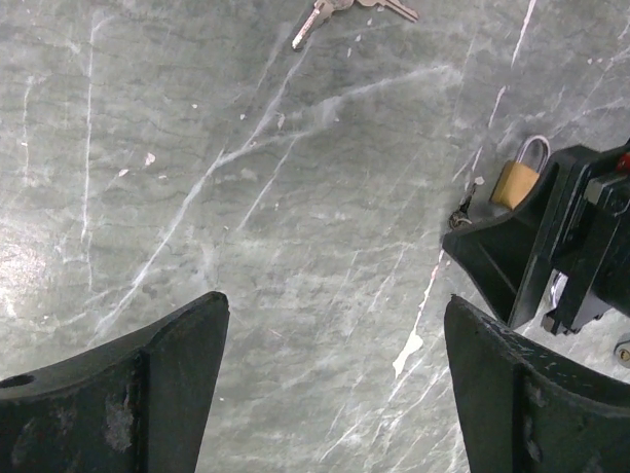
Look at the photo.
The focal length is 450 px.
Q: Should the end effector go left or right so it's aligned with the small padlock?
1) right 2) left
A: 1)
Q: would 6.4 cm of forward travel leave the gripper short of the small padlock
1) No 2) Yes
A: 2)
